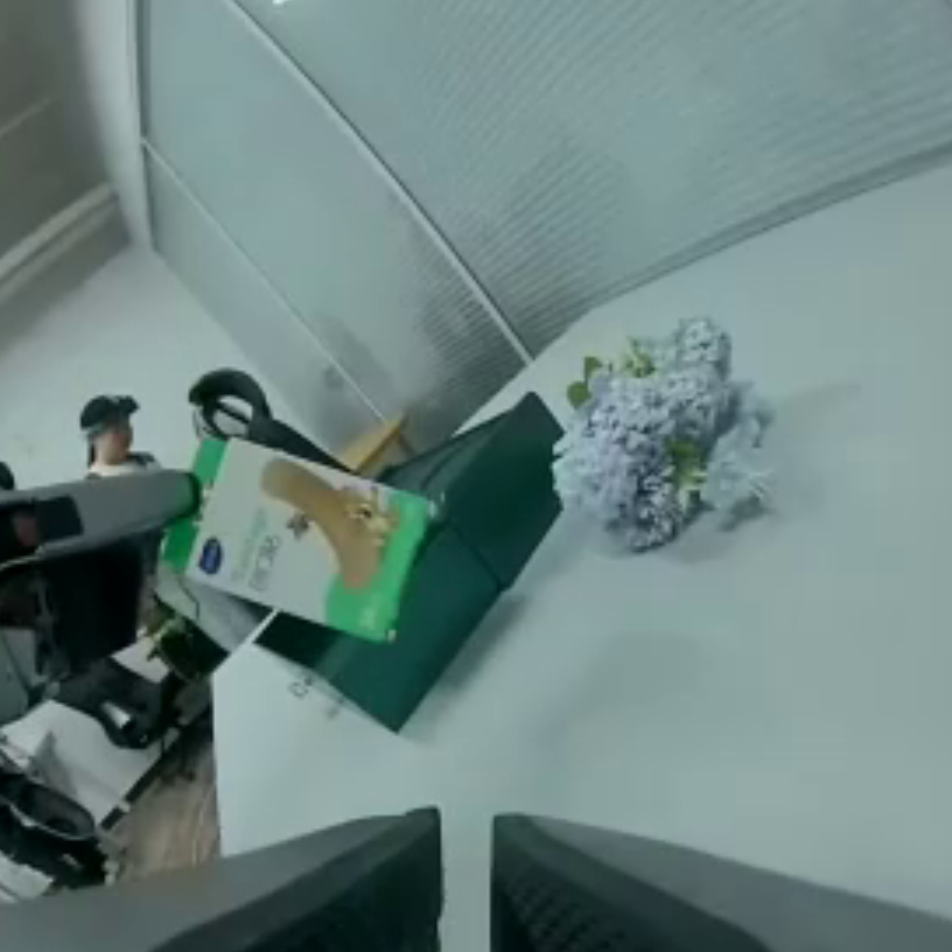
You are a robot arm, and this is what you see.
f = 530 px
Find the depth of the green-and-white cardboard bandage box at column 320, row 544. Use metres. 0.252 metres.
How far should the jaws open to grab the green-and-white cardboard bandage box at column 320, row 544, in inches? 2.8 inches.
